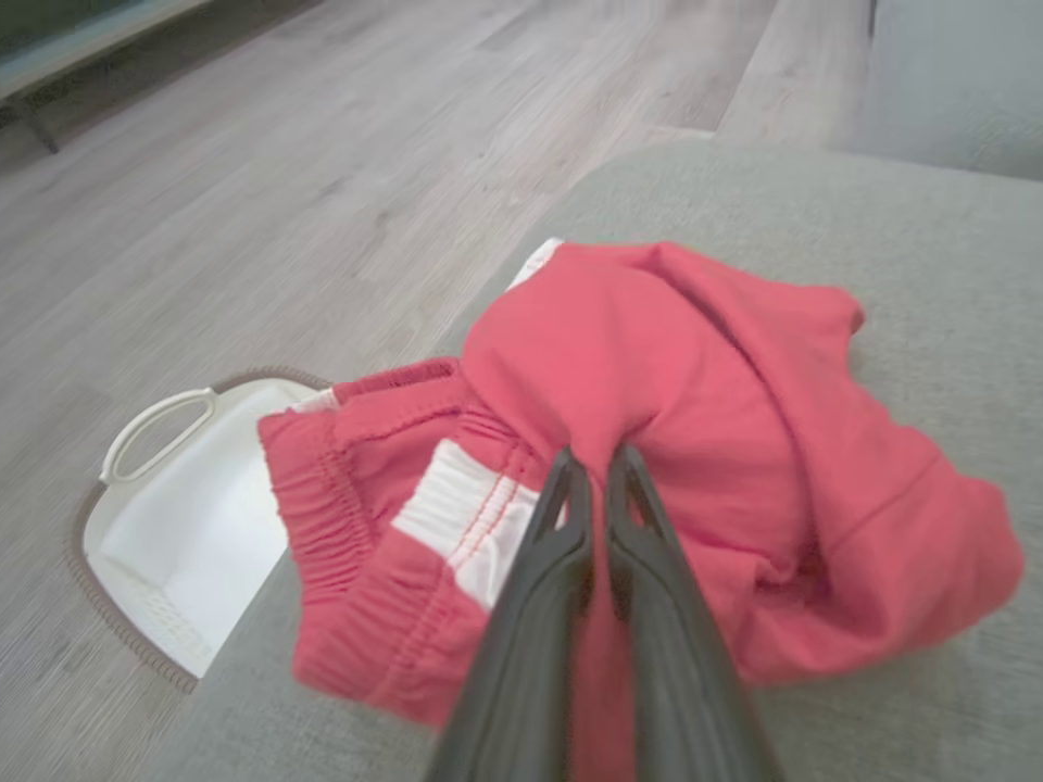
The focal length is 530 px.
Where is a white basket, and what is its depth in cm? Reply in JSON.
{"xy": [178, 528], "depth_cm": 48.3}
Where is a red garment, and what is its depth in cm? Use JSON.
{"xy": [646, 349], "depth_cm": 12.8}
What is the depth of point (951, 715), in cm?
12.3
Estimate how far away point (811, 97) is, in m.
1.145
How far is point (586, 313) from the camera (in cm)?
13.2
